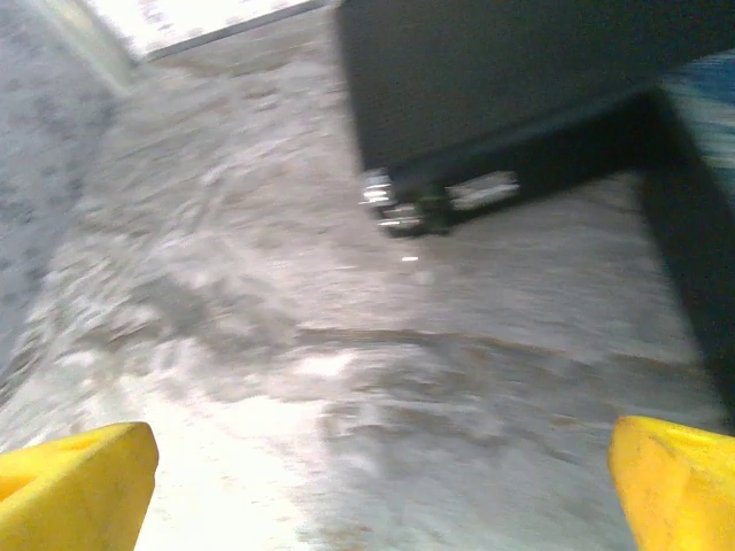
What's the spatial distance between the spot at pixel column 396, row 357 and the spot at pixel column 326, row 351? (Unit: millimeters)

The distance is about 47 millimeters.

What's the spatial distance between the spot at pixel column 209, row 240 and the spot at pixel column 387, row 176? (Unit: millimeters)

The distance is about 185 millimeters.

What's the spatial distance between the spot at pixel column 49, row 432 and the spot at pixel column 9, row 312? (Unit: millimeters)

The distance is about 161 millimeters.

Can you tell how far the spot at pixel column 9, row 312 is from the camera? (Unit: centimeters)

I'd say 42.0 centimeters.

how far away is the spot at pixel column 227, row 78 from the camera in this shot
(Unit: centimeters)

Its depth is about 47.0 centimeters.

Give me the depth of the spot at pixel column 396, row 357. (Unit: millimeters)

Somewhere near 268 millimeters.

